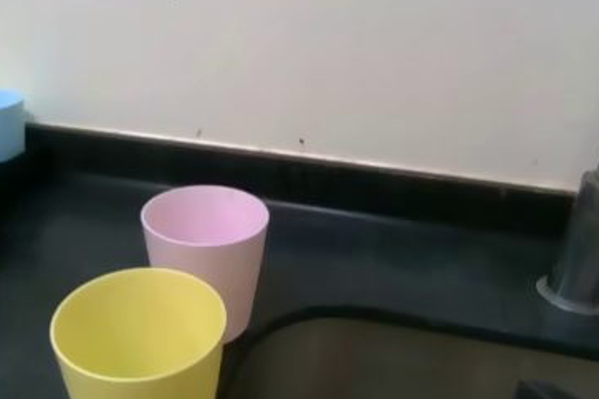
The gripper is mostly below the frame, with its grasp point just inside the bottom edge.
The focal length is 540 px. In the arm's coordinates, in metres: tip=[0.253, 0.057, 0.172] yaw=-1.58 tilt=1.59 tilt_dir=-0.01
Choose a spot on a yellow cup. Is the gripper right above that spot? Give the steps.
Yellow cup: at (138, 323)
Going straight down, the gripper lands: below the image
Gap right in the image ≈ -0.056 m
Gap up in the image ≈ 0.142 m
Image right, in the arm's axes = (cos(yaw), sin(yaw)) = (cos(-1.58), sin(-1.58)) = (-0.009, -1.000)
Image up, in the arm's axes = (-sin(yaw), cos(yaw)) = (1.000, -0.009)
Move = gap right × image right + gap up × image up = -0.056 × (-0.009, -1.000) + 0.142 × (1.000, -0.009) = (0.143, 0.055) m
New position = tip + move = (0.253, 0.057) + (0.143, 0.055) = (0.396, 0.112) m
Distance to move = √(0.143² + 0.055²) = 0.153 m
Lined up (within 0.02 m)? 0.153 ≥ 0.02, so no
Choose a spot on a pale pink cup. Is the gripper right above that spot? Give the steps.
Pale pink cup: at (204, 219)
Going straight down, the gripper lands: below the image
Gap right in the image ≈ -0.031 m
Gap up in the image ≈ 0.239 m
Image right, in the arm's axes = (cos(yaw), sin(yaw)) = (cos(-1.58), sin(-1.58)) = (-0.009, -1.000)
Image up, in the arm's axes = (-sin(yaw), cos(yaw)) = (1.000, -0.009)
Move = gap right × image right + gap up × image up = -0.031 × (-0.009, -1.000) + 0.239 × (1.000, -0.009) = (0.239, 0.029) m
New position = tip + move = (0.253, 0.057) + (0.239, 0.029) = (0.492, 0.086) m
Distance to move = √(0.239² + 0.029²) = 0.241 m
Lined up (within 0.02 m)? 0.241 ≥ 0.02, so no
